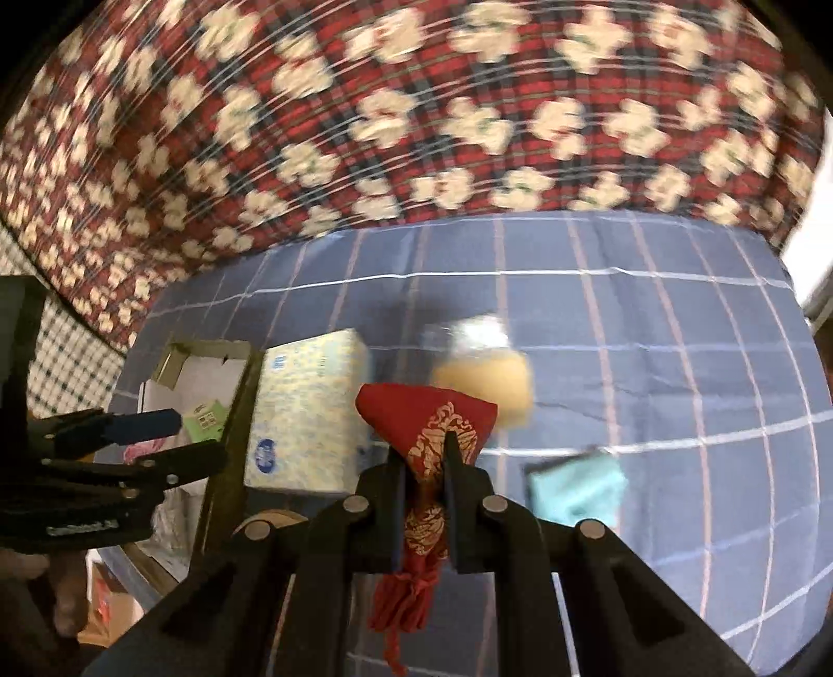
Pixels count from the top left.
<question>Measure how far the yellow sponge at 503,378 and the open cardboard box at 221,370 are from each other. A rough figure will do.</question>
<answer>327 millimeters.</answer>
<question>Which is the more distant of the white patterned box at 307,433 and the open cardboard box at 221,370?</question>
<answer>The open cardboard box.</answer>
